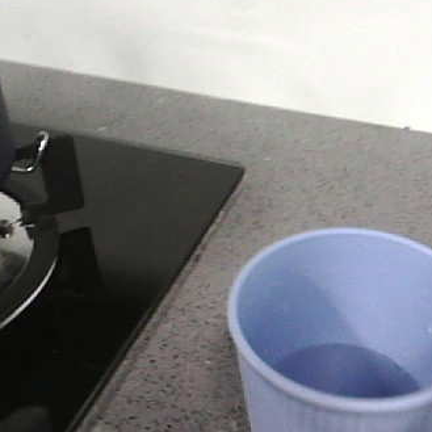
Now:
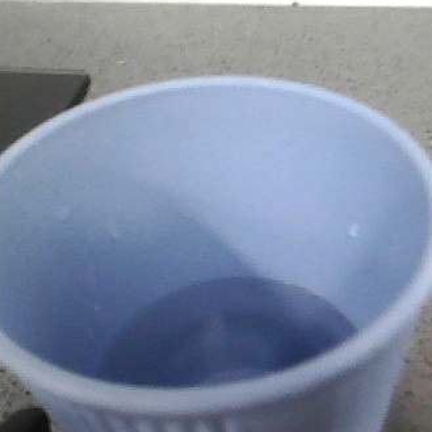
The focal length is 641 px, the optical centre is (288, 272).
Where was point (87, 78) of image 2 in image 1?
[242, 169]
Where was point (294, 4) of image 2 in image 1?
[406, 128]
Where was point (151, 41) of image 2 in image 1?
[292, 144]
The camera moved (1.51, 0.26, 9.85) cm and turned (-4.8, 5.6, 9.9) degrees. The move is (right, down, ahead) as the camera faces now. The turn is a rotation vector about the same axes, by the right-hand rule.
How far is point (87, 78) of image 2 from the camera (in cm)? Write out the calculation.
Same point in image 1: (242, 169)
Lens distortion: small
Without the rotation = (242, 169) rotated by (4.8, -5.6, -9.9) degrees = (155, 127)
Parallax in x = 155 - 87 = 68 px
Pixels from centre = 155 - 288 = -133 px
Depth = (focal length * move right - pixels from centre * move ahead) / parallax = (641 * 1.51 - (-133) * 9.85) / 68 = (967.91 - (-1310.05)) / 68 = 2277.96 / 68 = 33.5 cm
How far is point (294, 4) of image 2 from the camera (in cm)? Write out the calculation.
Same point in image 1: (406, 128)
Lens distortion: small
Without the rotation = (406, 128) rotated by (4.8, -5.6, -9.9) degrees = (313, 59)
Parallax in y = 59 - 4 = 55 px
Pixels from centre = 59 - 272 = -213 px
Depth = (focal length * move down - pixels from centre * move ahead) / parallax = (641 * 0.26 - (-213) * 9.85) / 55 = (166.66 - (-2098.05)) / 55 = 2264.71 / 55 = 41.2 cm
